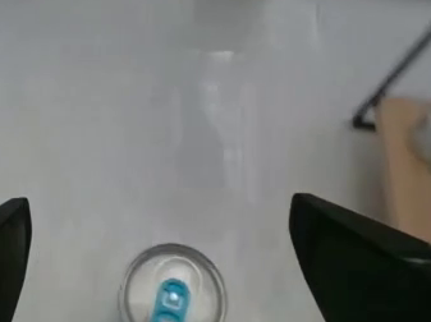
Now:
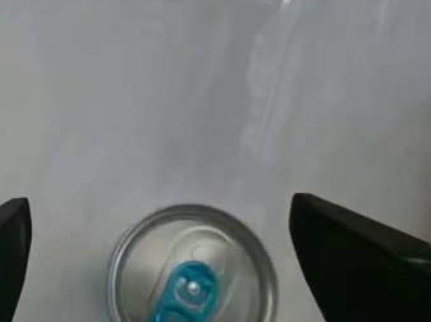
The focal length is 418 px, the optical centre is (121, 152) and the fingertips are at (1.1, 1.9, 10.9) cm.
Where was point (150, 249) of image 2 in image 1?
[142, 276]
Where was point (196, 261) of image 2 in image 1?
[173, 278]
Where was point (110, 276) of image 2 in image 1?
[120, 297]
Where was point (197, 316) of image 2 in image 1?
[180, 313]
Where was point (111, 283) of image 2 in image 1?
[122, 301]
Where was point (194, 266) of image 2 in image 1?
[172, 282]
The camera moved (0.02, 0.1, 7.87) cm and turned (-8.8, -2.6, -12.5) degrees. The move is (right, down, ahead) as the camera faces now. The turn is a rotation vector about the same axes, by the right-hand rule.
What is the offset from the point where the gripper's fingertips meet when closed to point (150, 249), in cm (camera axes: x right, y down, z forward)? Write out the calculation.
Match in image 1: (142, 276)
Lens distortion: small
Without the rotation = (142, 276) rotated by (8.8, 2.6, 12.5) degrees = (140, 213)
Disparity in y = 213 - 249 = -36 px
Pixels from centre = 213 - 152 = 61 px
Depth = (focal length * move down - pixels from centre * move ahead) / disparity = (418 * 0.1 - 61 * 7.87) / (-36) = (41.8 - 480.07) / (-36) = -438.27 / (-36) = 12.2 cm
Right of the camera = (x - centre x) * depth / focal length = (150 - 121) * 12.2 / 418 = 0.8 cm
Down from the camera = (y - centre y) * depth / focal length = (249 - 152) * 12.2 / 418 = 2.8 cm
From the fingertips = (right, down, depth) - fingertips = (0.8, 2.8, 12.2) - (1.1, 1.9, 10.9) = (-0.3, 0.9, 1.3) cm
Between the fingers? maybe
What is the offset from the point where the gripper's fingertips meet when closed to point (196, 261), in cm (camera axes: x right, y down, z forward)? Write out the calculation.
Match in image 1: (173, 278)
Lens distortion: small
Without the rotation = (173, 278) rotated by (8.8, 2.6, 12.5) degrees = (169, 221)
Disparity in y = 221 - 261 = -40 px
Pixels from centre = 221 - 152 = 69 px
Depth = (focal length * move down - pixels from centre * move ahead) / disparity = (418 * 0.1 - 69 * 7.87) / (-40) = (41.8 - 543.03) / (-40) = -501.23 / (-40) = 12.5 cm
Right of the camera = (x - centre x) * depth / focal length = (196 - 121) * 12.5 / 418 = 2.2 cm
Down from the camera = (y - centre y) * depth / focal length = (261 - 152) * 12.5 / 418 = 3.3 cm
From the fingertips = (right, down, depth) - fingertips = (2.2, 3.3, 12.5) - (1.1, 1.9, 10.9) = (1.1, 1.4, 1.6) cm
Between the fingers? no
